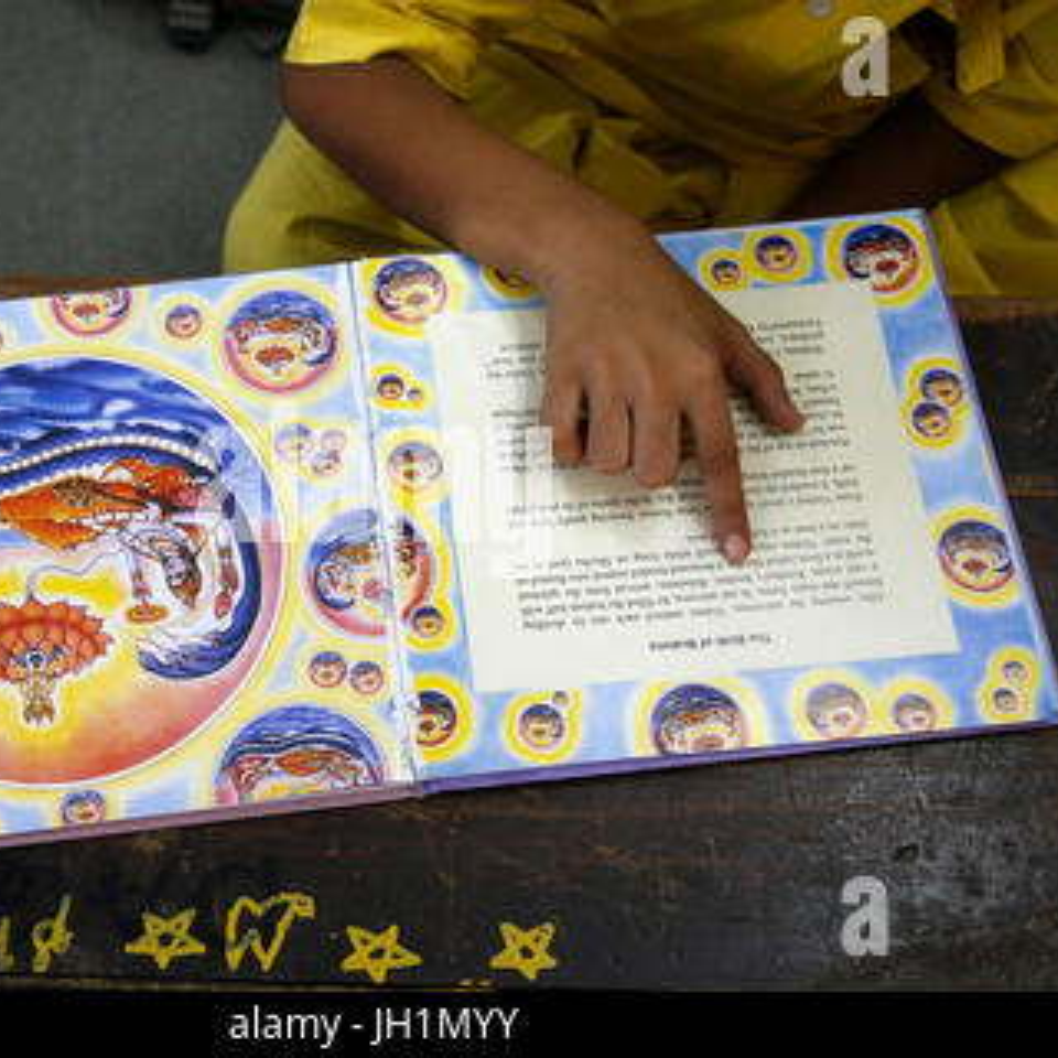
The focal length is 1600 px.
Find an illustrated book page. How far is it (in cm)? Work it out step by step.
Location: (649, 573)
Opposite edges: (391, 520), (1013, 533)
Apparent size = √((1013 − 391)² + (533 − 520)²) = 622 px
Actual size ≈ 23.0 cm
Depth = focal length × actual size / apparent size = 1600 × 23.0 / 622 = 59.2 cm
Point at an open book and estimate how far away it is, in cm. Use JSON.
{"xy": [345, 553], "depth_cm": 59.3}
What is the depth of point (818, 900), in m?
0.573
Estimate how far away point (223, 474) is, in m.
0.605
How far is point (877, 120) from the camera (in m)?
0.744
